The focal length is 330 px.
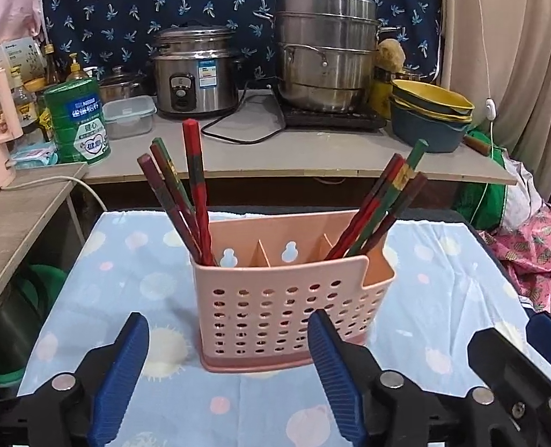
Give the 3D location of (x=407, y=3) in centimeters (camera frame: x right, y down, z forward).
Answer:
(49.0, -75.3, 89.4)

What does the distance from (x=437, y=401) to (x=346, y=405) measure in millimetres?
25

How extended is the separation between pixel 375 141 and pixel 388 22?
540 millimetres

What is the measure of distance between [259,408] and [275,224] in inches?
6.97

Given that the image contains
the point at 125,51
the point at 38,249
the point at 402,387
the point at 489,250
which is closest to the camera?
the point at 402,387

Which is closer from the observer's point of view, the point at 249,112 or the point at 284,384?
the point at 284,384

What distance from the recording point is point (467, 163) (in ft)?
2.492

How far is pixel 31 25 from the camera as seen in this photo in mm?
788

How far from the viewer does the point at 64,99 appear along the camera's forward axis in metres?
0.540

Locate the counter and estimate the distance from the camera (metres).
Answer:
[428, 268], 0.464 metres

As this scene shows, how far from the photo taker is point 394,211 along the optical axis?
0.240 meters

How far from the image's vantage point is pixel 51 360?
0.281 meters

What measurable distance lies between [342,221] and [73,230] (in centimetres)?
61.1

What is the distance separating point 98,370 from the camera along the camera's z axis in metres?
0.074

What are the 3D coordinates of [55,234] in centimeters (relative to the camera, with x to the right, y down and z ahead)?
(-49.6, 2.4, 62.9)

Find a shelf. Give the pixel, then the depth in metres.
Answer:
(280, 149), 0.720 metres

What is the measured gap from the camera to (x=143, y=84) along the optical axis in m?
0.957

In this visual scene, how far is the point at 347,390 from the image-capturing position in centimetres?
7.8

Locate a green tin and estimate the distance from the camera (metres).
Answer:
[78,117], 0.574 metres

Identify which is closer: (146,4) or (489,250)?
(489,250)
